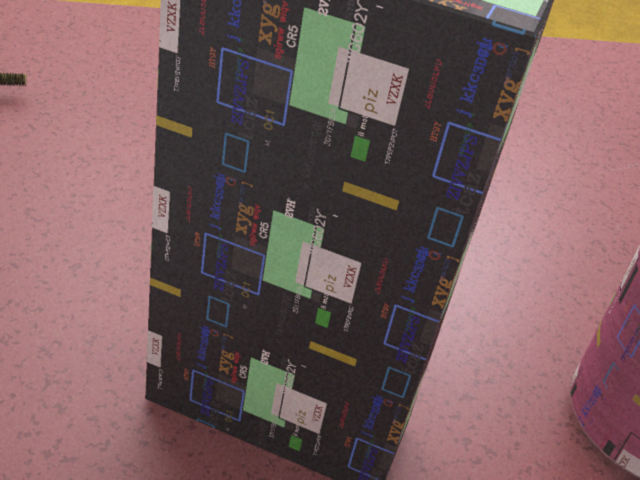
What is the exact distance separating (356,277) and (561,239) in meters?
0.233

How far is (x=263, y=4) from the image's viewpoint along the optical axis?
211 mm

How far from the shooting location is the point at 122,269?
1.236 feet

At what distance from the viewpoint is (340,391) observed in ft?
0.915

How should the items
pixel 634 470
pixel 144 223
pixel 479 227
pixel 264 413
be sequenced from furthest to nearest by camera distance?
1. pixel 479 227
2. pixel 144 223
3. pixel 634 470
4. pixel 264 413

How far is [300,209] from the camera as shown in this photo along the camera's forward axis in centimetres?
24.3

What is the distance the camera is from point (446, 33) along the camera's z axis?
0.198 meters

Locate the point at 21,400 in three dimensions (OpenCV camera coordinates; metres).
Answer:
(-0.112, 0.060, 0.313)

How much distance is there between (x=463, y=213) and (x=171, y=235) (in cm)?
9.7

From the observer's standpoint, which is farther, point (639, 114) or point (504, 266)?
point (639, 114)

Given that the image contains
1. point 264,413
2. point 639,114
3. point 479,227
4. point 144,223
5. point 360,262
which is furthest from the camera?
point 639,114

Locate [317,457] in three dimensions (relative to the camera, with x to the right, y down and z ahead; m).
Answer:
(-0.001, 0.079, 0.302)

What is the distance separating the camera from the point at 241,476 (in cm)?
30.2

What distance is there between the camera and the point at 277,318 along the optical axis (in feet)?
0.889

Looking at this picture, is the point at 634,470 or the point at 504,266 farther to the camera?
the point at 504,266

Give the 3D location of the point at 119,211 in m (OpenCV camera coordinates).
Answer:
(-0.098, -0.014, 0.409)

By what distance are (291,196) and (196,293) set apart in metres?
0.058

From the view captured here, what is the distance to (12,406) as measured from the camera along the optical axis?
0.310 m

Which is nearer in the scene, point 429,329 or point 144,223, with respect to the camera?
point 429,329

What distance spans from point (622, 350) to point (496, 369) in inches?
2.55

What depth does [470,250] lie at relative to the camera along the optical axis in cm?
42.9

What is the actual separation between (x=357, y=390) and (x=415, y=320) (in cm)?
4.0

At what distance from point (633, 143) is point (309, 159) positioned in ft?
1.243
